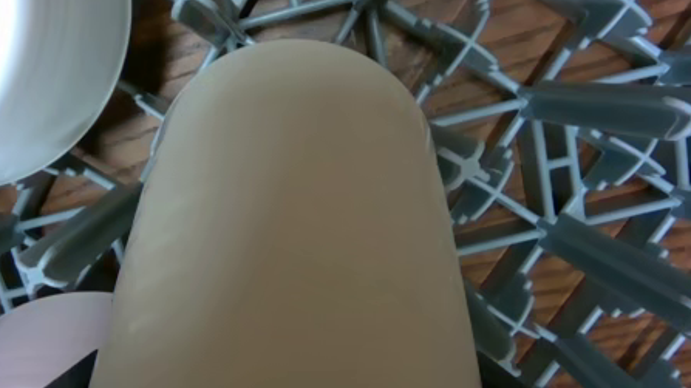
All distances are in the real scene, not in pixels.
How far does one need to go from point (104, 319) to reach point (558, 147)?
17.2 cm

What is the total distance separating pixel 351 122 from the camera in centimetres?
8.3

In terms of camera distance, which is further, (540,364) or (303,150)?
(540,364)

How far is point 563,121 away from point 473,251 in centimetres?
5.9

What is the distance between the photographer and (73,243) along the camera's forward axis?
4.60 inches

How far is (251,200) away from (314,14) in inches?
5.03

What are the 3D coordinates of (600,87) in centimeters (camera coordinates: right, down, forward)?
(7.3, -3.1, 15.3)

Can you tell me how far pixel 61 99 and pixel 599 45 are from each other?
18.6 cm

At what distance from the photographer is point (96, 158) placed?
0.188m

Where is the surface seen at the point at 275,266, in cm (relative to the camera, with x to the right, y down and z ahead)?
(-1.0, 1.0, 6.7)

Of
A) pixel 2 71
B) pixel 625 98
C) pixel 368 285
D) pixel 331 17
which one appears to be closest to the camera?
pixel 368 285

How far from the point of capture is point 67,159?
6.80 inches

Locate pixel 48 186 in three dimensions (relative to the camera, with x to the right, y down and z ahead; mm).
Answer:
(-117, -3, 185)

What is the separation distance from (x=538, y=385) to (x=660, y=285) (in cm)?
9.4

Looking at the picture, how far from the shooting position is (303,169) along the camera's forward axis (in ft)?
0.248

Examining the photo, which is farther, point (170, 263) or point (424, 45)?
point (424, 45)

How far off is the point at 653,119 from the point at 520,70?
0.265ft

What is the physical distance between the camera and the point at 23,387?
120 mm

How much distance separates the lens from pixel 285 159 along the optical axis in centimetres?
7.6

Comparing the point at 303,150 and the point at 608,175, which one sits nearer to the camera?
the point at 303,150

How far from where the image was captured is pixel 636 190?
0.690 feet

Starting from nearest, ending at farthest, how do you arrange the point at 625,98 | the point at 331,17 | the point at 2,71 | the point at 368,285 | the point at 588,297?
the point at 368,285 < the point at 2,71 < the point at 625,98 < the point at 331,17 < the point at 588,297

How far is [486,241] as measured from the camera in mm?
202
